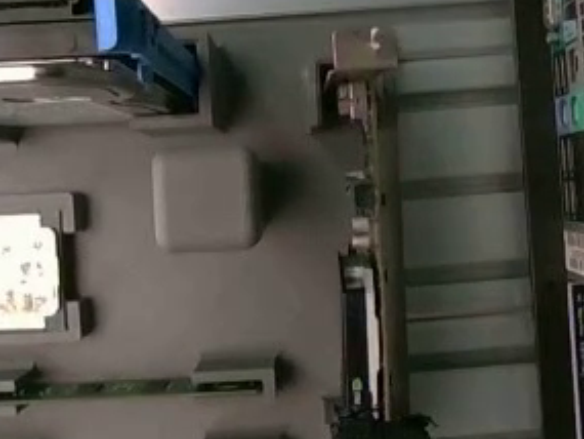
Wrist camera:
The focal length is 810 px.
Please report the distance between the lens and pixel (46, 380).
approx. 37.0 cm
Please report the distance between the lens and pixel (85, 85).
approx. 23.4 cm
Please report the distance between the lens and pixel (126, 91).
approx. 25.6 cm
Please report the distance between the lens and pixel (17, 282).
approx. 35.4 cm
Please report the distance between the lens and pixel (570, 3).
approx. 31.1 cm
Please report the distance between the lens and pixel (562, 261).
approx. 34.8 cm
